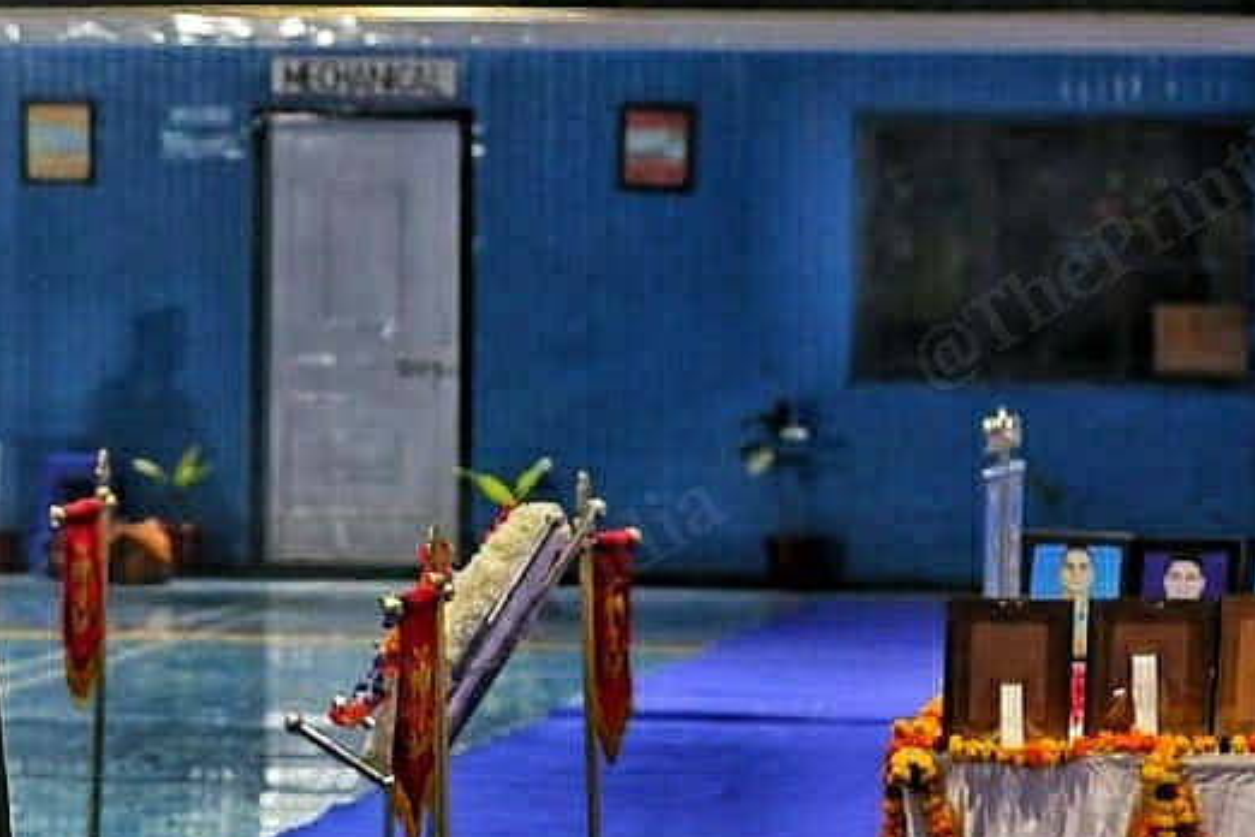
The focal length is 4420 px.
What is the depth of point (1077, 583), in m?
9.734
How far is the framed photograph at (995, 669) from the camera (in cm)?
893.0
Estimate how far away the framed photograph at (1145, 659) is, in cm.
895.3
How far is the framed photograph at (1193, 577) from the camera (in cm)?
957.8
